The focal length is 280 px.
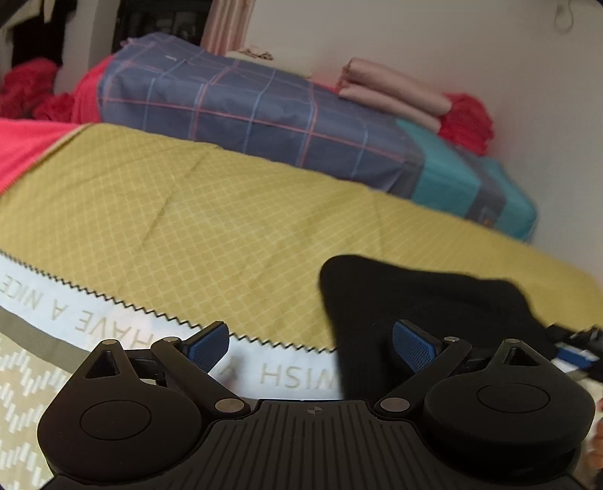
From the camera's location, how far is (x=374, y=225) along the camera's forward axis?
34.7 cm

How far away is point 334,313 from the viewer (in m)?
0.243

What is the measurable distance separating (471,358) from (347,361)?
138mm

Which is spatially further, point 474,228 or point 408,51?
point 408,51

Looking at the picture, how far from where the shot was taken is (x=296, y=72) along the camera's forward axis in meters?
1.042

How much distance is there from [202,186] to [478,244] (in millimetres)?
420

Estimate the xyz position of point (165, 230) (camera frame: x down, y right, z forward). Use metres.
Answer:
(-0.025, -0.138, 0.241)

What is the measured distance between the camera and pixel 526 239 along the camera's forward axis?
38.87 inches

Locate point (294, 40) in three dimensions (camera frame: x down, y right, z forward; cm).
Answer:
(-102.6, -8.0, 105.4)

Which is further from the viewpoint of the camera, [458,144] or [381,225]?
[458,144]

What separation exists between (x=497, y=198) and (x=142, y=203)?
1.099 m

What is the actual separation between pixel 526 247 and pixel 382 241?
16.16 inches

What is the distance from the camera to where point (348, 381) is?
7.77 inches

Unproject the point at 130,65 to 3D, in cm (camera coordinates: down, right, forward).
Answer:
(-60.2, -57.1, 59.5)

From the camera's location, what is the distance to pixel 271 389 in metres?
0.188

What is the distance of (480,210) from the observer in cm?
91.2

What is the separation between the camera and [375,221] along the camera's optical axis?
0.354 meters

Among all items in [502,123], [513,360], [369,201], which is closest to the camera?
[513,360]

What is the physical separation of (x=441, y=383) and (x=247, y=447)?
2.03 inches

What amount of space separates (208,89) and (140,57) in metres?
0.330

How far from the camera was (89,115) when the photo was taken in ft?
1.986

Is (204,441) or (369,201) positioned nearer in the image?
(204,441)

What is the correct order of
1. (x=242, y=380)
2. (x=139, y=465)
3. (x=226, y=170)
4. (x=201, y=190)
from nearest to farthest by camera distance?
(x=139, y=465), (x=242, y=380), (x=201, y=190), (x=226, y=170)
